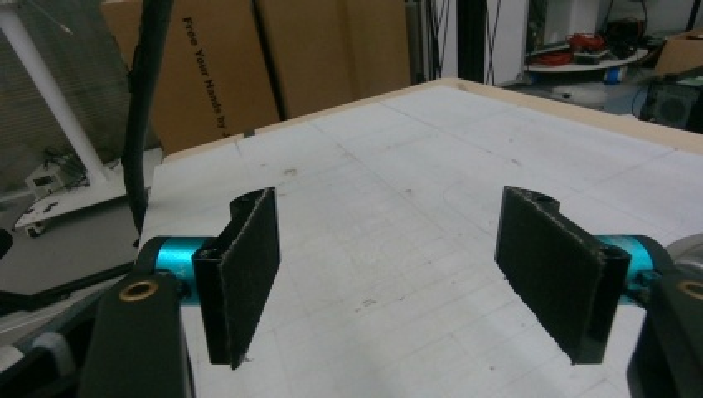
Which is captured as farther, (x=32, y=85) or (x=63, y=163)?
(x=63, y=163)

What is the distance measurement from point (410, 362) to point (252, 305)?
0.145m

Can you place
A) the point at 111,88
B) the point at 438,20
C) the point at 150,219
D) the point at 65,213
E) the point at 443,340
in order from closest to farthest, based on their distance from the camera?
the point at 443,340 → the point at 150,219 → the point at 438,20 → the point at 65,213 → the point at 111,88

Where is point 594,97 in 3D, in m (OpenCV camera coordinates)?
(1.635, -0.681, 2.403)

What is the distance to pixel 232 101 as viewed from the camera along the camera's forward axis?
1.685 meters

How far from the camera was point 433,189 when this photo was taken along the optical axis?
1.154ft

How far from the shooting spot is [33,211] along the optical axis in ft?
7.394

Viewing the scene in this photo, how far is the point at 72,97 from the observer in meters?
2.302

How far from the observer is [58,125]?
2340 millimetres

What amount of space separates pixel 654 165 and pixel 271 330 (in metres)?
0.363

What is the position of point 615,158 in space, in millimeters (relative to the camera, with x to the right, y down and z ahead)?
(258, -39, 349)

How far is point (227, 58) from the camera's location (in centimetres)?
160.0

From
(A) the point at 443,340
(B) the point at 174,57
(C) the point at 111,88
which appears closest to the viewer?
(A) the point at 443,340

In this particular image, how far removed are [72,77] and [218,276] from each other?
2910 mm

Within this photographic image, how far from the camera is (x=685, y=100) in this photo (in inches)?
52.20

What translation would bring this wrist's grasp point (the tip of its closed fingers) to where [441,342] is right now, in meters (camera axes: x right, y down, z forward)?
(0.043, 0.076, 0.094)

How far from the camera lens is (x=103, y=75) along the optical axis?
7.678 feet

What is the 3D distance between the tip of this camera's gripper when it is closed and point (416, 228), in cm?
19.8

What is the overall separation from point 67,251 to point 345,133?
2032mm

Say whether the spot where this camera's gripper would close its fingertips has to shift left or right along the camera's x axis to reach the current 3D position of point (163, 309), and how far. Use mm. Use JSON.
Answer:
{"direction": "left", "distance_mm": 39}

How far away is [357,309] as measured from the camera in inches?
9.33

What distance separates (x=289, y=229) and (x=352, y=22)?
1711mm

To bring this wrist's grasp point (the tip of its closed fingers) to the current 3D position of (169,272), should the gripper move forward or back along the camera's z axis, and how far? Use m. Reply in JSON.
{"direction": "back", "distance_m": 0.040}

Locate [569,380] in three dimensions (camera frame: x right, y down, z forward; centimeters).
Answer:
(10.8, 9.0, 17.7)

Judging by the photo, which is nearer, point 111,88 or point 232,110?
point 232,110

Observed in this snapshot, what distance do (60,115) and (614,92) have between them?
11.715ft

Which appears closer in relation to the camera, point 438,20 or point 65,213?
point 438,20
